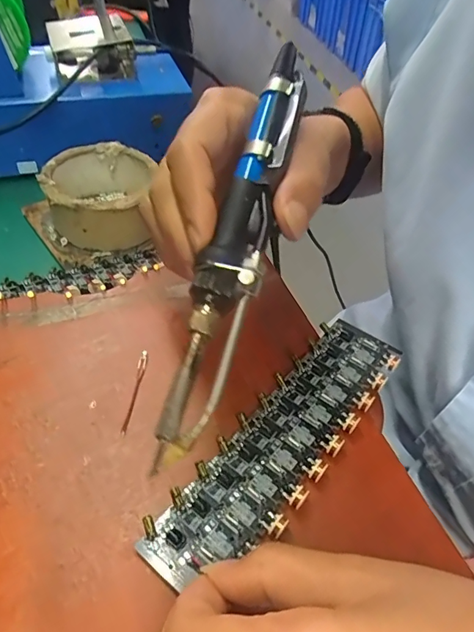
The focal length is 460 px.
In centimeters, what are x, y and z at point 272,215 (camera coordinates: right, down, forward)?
(1.5, -4.2, 19.1)

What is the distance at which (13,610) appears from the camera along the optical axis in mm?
168

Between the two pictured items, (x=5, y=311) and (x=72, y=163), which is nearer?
(x=5, y=311)

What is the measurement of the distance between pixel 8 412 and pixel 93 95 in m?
0.276

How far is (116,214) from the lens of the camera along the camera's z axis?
325 mm

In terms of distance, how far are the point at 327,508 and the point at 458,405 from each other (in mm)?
84

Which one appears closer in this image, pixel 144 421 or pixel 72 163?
pixel 144 421

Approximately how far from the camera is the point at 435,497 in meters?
0.293

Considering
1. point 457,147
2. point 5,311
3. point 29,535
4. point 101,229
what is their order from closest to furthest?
point 29,535, point 457,147, point 5,311, point 101,229

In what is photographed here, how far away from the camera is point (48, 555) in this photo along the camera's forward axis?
18.1cm

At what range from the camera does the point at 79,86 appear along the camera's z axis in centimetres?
37.2

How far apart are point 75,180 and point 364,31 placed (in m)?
2.249

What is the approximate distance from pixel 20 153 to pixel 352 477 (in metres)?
0.360

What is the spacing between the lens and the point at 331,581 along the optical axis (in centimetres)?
14.0

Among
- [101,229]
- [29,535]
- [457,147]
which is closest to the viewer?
[29,535]

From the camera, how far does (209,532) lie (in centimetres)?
18.9

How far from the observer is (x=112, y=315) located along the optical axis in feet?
0.869

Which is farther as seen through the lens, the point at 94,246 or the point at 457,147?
the point at 94,246

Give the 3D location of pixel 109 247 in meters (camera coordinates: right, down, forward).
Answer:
(-0.096, -0.051, 0.344)

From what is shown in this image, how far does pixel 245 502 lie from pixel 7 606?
9.7 cm

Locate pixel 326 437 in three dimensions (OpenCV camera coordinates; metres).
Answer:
(0.043, 0.059, 0.220)

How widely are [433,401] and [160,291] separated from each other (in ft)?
0.564

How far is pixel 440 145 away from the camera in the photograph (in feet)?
0.778
